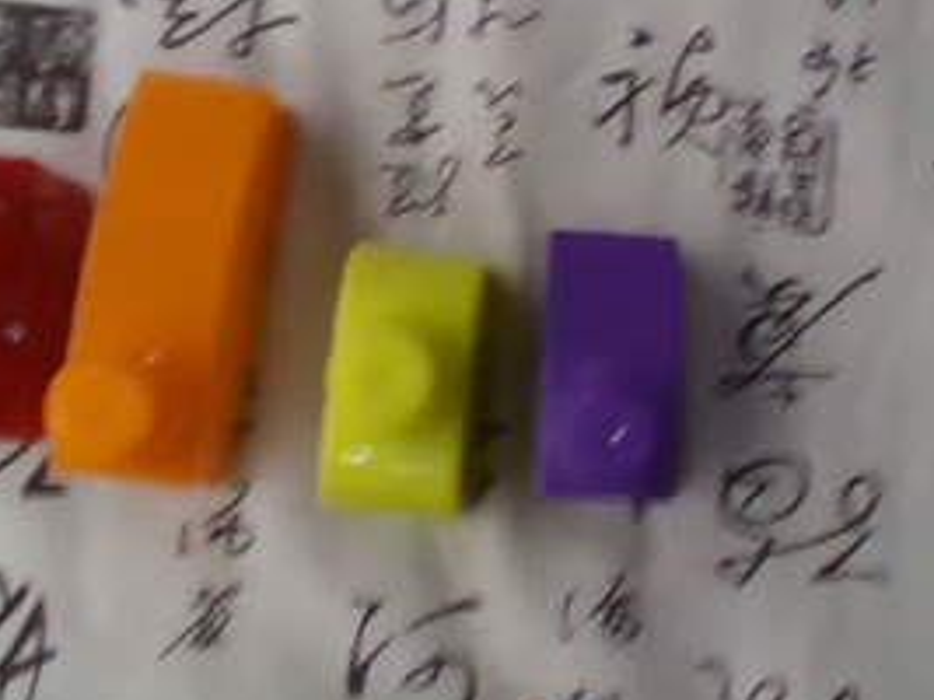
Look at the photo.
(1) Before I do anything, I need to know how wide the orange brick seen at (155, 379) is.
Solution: Roughly 4 centimetres
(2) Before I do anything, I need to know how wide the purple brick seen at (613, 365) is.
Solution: Roughly 3 centimetres
